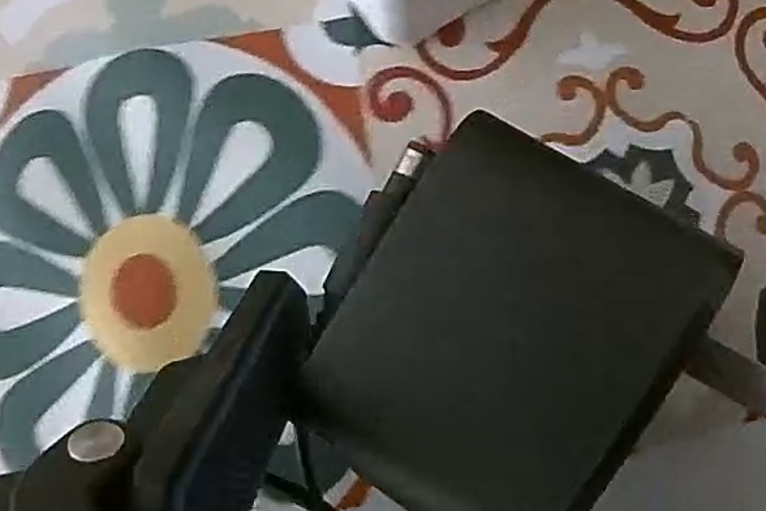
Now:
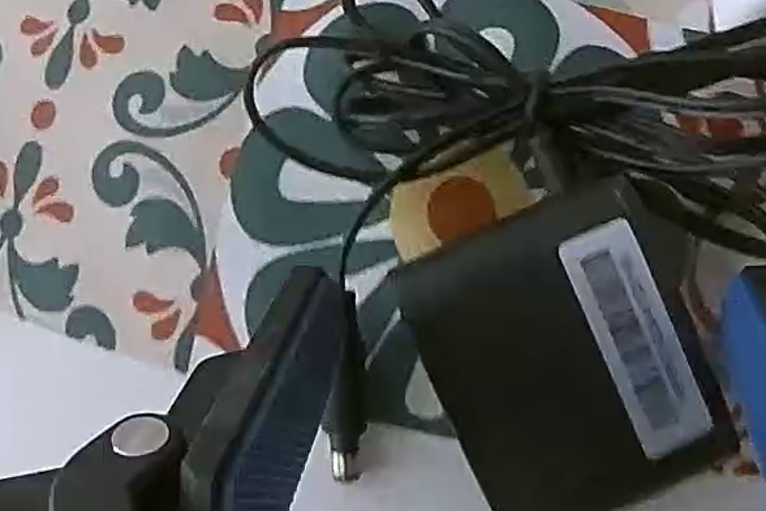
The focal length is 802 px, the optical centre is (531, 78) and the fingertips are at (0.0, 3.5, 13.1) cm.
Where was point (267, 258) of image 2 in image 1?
[1, 393]
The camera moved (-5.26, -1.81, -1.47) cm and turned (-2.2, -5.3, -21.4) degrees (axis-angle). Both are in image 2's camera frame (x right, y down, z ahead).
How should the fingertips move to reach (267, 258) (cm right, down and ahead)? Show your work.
In image 1: (1, 393)
Lens distortion: too large to triangulate
Depth by eye ≈ 14.4 cm
Right of the camera ≈ -5.0 cm
Down from the camera ≈ 3.4 cm
Offset = (right, down, depth) − fingertips = (-5.0, 3.4, 14.4) − (0.0, 3.5, 13.1) = (-5.0, -0.1, 1.3) cm
Between the fingers? maybe
